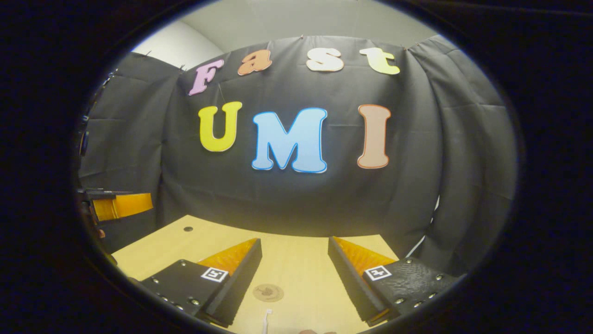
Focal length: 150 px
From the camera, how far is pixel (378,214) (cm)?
The depth is 62.9 cm.
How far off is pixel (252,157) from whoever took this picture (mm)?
It's 678 mm away.
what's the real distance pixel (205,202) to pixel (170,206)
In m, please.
Just about 0.387 m.
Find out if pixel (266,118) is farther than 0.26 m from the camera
yes
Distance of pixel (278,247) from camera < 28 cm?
no
